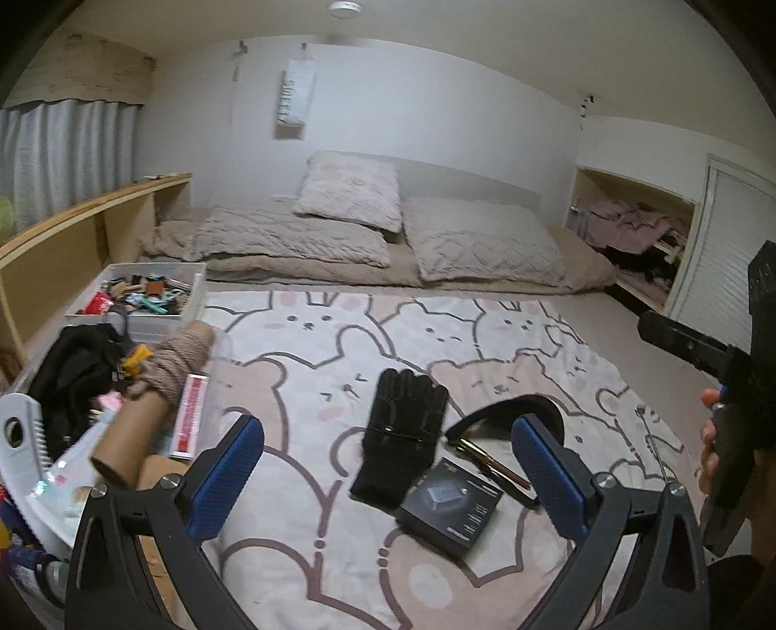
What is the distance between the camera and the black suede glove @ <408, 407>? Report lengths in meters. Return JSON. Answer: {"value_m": 0.474}
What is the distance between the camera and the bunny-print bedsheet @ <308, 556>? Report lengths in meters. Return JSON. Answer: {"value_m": 0.270}
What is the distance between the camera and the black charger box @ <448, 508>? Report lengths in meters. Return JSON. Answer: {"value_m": 0.307}
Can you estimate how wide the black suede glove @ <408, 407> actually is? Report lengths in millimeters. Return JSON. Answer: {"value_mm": 106}
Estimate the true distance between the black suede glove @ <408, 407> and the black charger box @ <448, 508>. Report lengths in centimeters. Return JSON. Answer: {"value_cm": 19.3}
